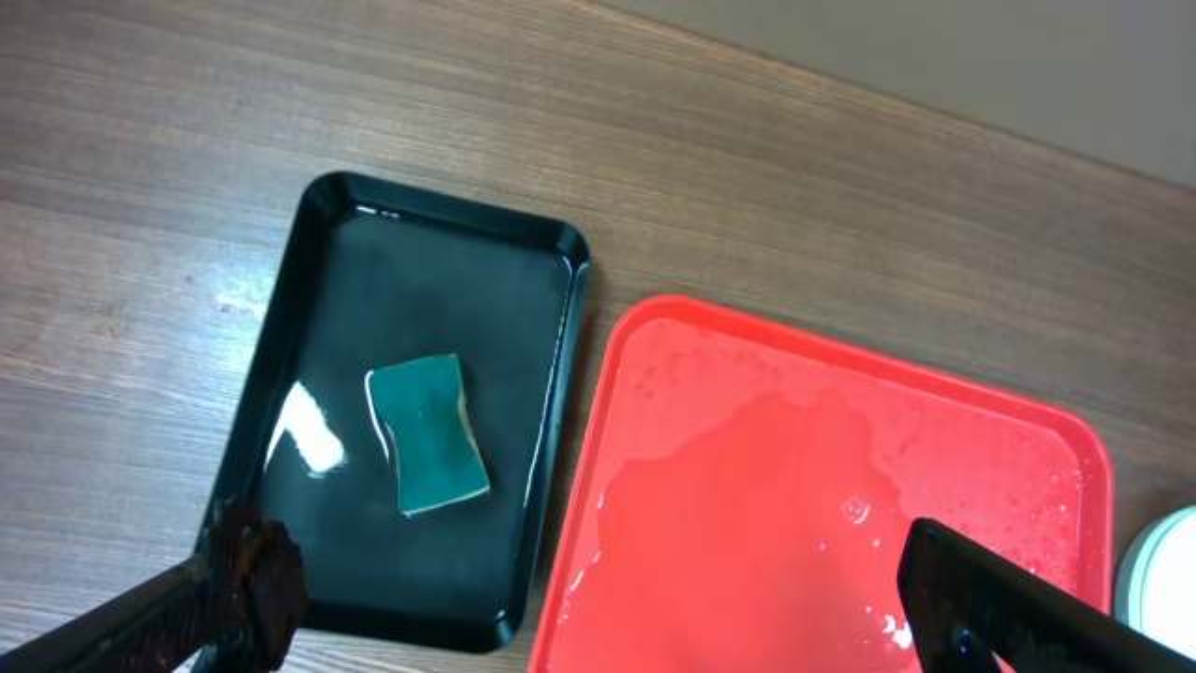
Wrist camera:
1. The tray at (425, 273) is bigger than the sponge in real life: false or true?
true
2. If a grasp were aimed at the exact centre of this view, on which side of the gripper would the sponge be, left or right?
left
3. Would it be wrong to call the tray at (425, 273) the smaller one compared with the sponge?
yes
